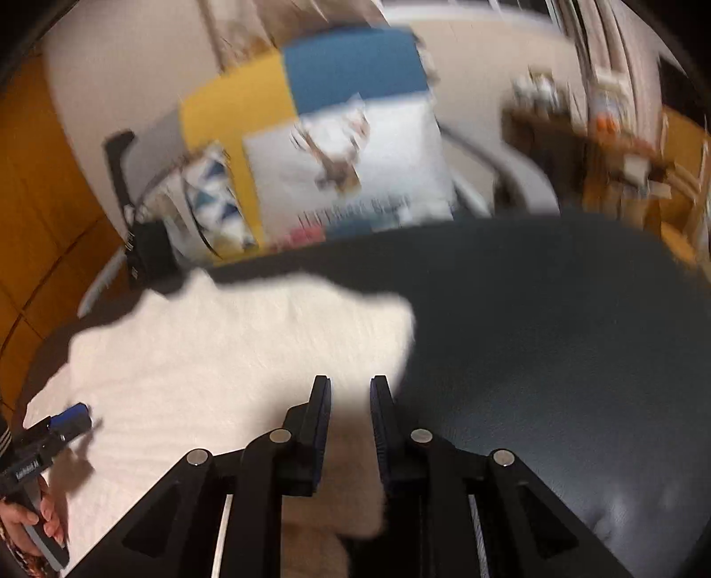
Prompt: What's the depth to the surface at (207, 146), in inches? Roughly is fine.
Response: 25 in.

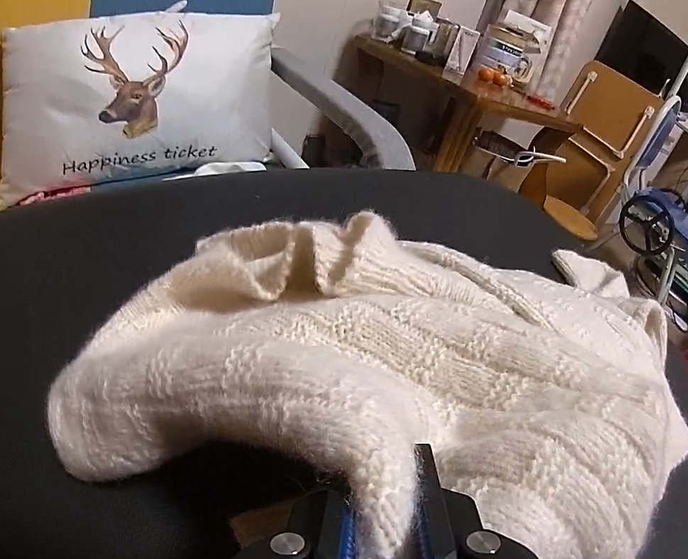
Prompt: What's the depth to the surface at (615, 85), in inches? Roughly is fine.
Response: 60 in.

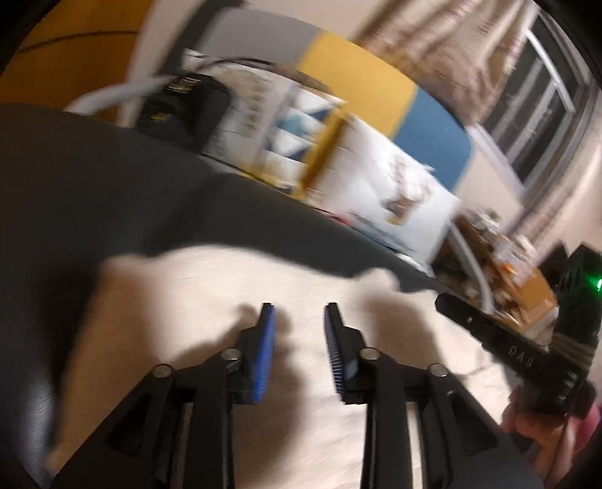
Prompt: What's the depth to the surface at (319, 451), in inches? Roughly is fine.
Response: 4 in.

